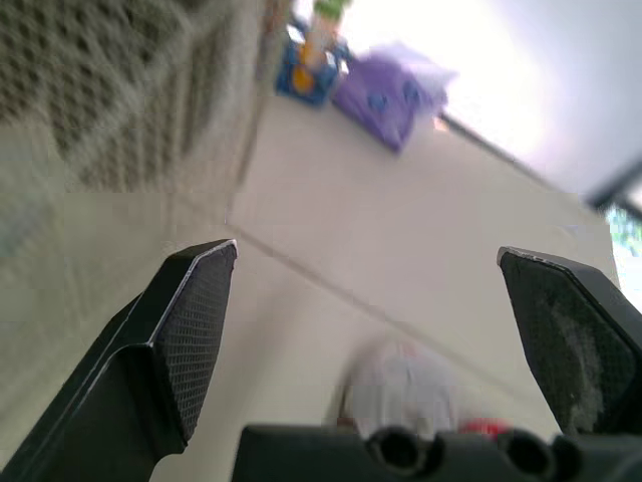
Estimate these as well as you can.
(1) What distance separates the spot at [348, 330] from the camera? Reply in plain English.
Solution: In this image, the depth of the spot at [348, 330] is roughly 31.3 centimeters.
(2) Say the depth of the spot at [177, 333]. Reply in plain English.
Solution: Relative to the camera, the spot at [177, 333] sits at a depth of 6.7 centimeters.
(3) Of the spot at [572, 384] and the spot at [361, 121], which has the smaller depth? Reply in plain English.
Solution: Comparing how far the spot at [572, 384] and the spot at [361, 121] are from the camera, the nearer is the spot at [572, 384].
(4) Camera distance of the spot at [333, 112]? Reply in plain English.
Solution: Measured from the camera, the spot at [333, 112] is 50.8 centimeters away.
